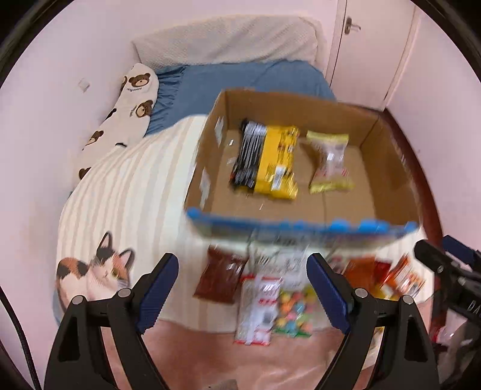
(1) Suppose the image is mirrored across its vertical midline. Is the open cardboard box seen at column 387, row 167 then left or right of centre?
a. left
b. right
Solution: a.
(2) If detections are sorted by top-left-origin y in ascending order, which comes first, the brown pouch or the black-and-yellow snack pack?
a. the brown pouch
b. the black-and-yellow snack pack
Solution: b.
